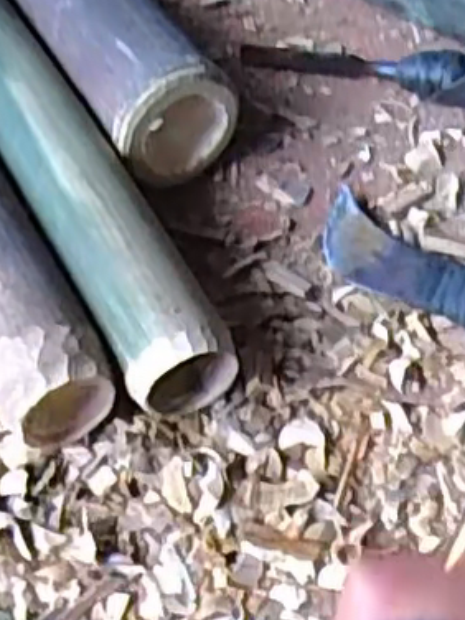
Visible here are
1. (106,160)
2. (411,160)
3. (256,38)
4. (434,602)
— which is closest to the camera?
(434,602)

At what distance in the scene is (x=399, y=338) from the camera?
54.8 centimetres

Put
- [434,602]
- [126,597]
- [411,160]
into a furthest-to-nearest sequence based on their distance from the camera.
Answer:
[411,160] > [126,597] > [434,602]

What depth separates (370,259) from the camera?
1.899 ft

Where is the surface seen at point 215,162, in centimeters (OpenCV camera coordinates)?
(-1.1, -9.4, 63.3)

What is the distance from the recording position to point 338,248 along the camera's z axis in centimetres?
59.2

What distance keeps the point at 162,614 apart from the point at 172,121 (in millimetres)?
275

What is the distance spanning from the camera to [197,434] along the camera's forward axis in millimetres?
517

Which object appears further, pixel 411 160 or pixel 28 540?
pixel 411 160

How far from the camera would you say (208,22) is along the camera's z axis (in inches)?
28.59

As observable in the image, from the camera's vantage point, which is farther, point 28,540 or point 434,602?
point 28,540

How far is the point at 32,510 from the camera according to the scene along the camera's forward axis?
1.616 ft

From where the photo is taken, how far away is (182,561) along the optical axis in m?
0.488

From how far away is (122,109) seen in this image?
57.4 cm

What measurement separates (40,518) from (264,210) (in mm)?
232

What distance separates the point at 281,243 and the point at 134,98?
0.401 feet

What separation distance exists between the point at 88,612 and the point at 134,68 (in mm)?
300

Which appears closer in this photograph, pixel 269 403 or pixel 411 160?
pixel 269 403

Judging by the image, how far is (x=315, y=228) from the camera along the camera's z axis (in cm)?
60.5

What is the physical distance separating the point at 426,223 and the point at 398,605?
39.9 centimetres

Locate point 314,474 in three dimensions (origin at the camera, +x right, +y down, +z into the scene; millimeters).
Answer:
(41, 83, 513)

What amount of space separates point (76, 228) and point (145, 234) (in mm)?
39

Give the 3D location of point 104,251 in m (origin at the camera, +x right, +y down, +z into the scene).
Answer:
(-0.066, -0.031, 0.517)
